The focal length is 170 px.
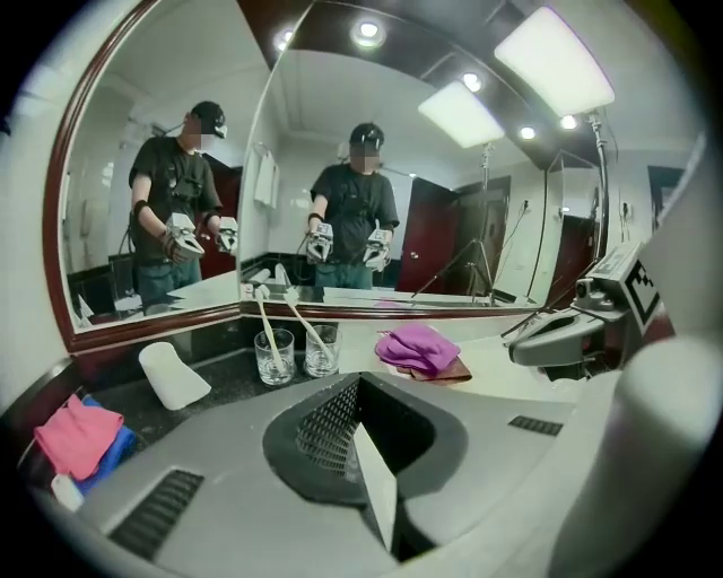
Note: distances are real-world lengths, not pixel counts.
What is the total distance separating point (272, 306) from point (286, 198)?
1.57 metres

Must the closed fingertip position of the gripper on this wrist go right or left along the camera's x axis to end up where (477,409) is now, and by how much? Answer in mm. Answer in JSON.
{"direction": "right", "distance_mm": 36}

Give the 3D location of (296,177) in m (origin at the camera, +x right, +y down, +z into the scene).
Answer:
(-0.612, -1.077, 1.484)

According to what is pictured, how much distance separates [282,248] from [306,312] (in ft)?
4.91

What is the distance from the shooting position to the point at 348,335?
0.43m

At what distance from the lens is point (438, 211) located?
5.914 feet

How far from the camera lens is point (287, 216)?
5.165 ft

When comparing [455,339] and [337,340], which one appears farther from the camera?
[455,339]

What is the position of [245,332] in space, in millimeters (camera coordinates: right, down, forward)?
(-271, 116, 361)

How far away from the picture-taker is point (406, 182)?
66.96 inches

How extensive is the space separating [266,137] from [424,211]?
5.520 feet

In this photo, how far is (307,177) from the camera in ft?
4.95

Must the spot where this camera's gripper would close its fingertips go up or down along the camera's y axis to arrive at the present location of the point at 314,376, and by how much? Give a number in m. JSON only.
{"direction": "down", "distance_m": 0.146}

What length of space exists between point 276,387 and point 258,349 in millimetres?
89

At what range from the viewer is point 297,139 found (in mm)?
1363

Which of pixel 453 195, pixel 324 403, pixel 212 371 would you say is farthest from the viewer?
pixel 453 195

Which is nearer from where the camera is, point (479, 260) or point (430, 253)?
point (479, 260)

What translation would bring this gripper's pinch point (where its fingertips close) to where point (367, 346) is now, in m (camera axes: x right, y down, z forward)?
(0.019, 0.112, 0.333)

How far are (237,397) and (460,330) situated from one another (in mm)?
643

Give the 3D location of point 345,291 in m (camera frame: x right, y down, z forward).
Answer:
(-0.073, 0.040, 0.985)

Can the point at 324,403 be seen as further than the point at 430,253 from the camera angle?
No

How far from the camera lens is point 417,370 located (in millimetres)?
309

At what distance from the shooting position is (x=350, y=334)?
1.406ft

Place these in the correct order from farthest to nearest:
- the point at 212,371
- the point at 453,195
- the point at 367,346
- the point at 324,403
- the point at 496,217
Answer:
the point at 453,195 > the point at 496,217 > the point at 367,346 > the point at 212,371 > the point at 324,403

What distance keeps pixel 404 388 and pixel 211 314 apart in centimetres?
39.2

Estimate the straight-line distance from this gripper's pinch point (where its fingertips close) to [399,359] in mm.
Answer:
261

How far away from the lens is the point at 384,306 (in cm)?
44.4
